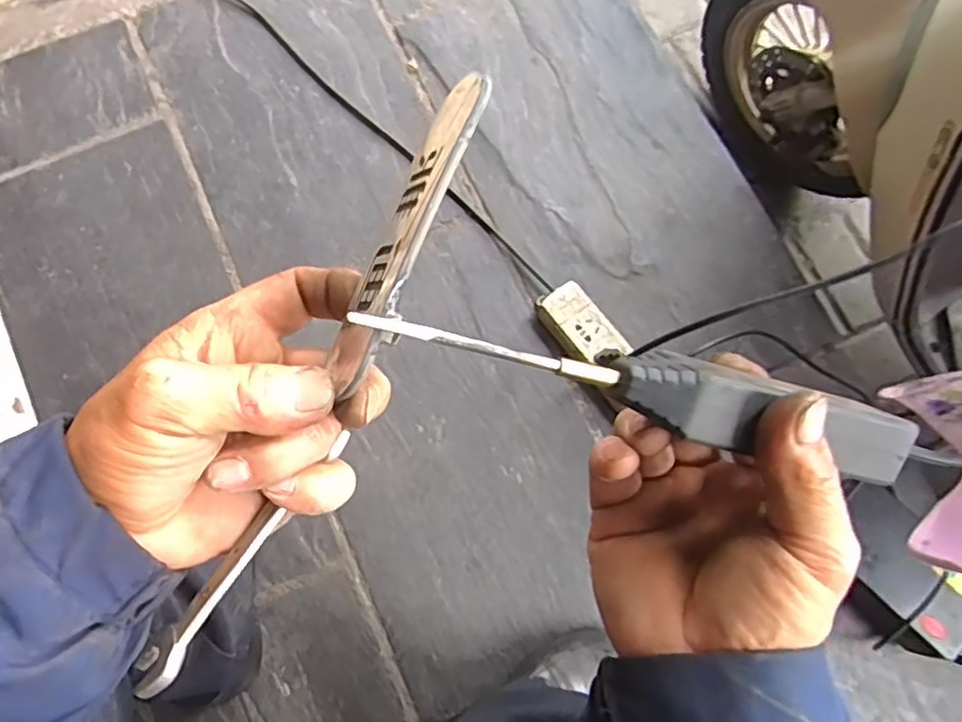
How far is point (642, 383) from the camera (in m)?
0.220
